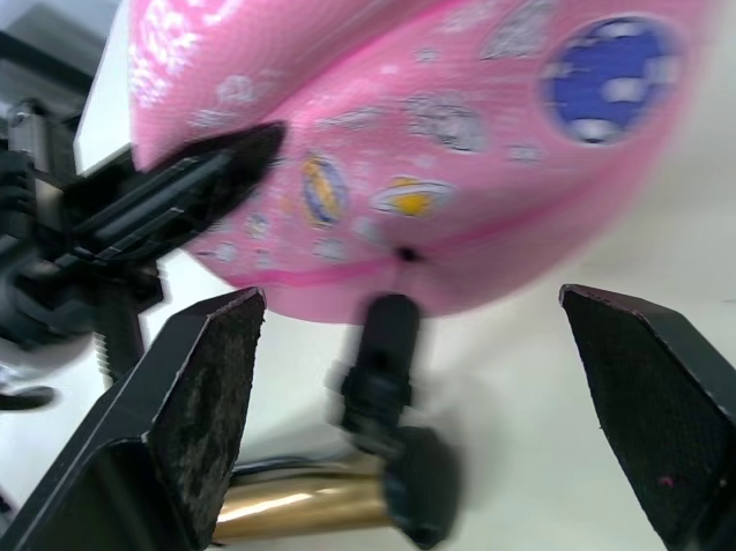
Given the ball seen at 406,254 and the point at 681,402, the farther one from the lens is the ball seen at 406,254.
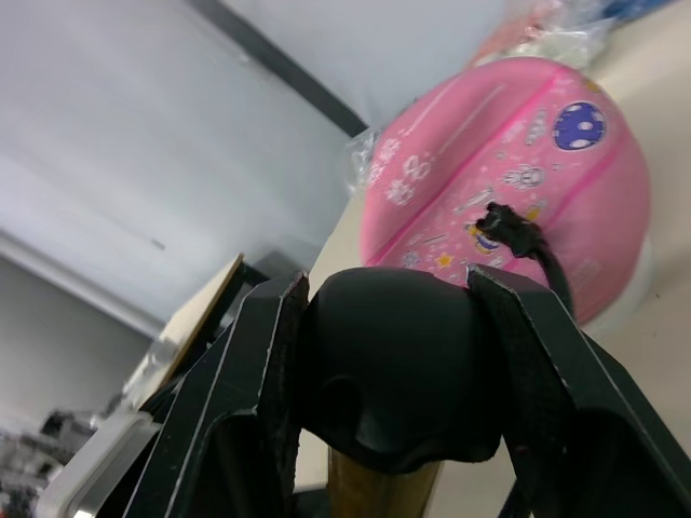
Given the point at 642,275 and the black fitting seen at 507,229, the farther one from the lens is the point at 642,275.
